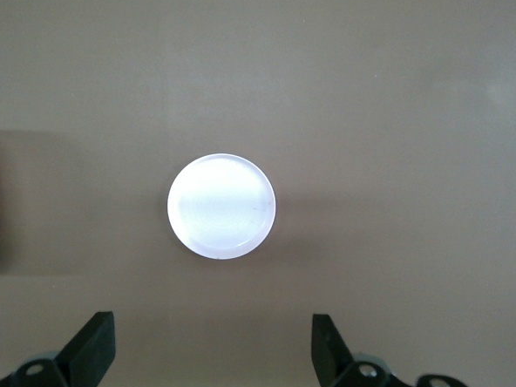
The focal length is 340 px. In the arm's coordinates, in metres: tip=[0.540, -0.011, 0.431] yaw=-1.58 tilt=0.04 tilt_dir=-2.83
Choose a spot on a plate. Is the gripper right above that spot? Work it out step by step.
Plate: pixel (220, 200)
Spot straight below the gripper: (227, 195)
Gap right in the picture ~ -0.012 m
Gap up in the picture ~ -0.007 m
Picture right, in the arm's axes = (cos(yaw), sin(yaw)) = (cos(-1.58), sin(-1.58)) = (-0.009, -1.000)
Picture up, in the arm's axes = (-sin(yaw), cos(yaw)) = (1.000, -0.009)
Move = gap right * picture right + gap up * picture up = -0.012 * (-0.009, -1.000) + (-0.007) * (1.000, -0.009) = (-0.007, 0.012) m
Goal = tip + move = (0.540, -0.011) + (-0.007, 0.012) = (0.533, 0.001) m
Distance to move = sqrt((-0.007)**2 + 0.012**2) = 0.014 m
Lined up (within 0.02 m)? 0.014 < 0.02, so yes
